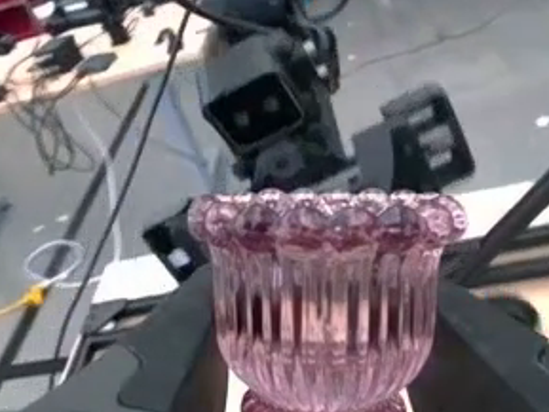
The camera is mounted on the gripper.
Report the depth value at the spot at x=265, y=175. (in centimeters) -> 33.8 centimeters.
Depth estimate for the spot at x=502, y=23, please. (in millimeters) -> 3412 millimeters.
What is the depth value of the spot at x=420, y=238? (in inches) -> 3.3 inches.
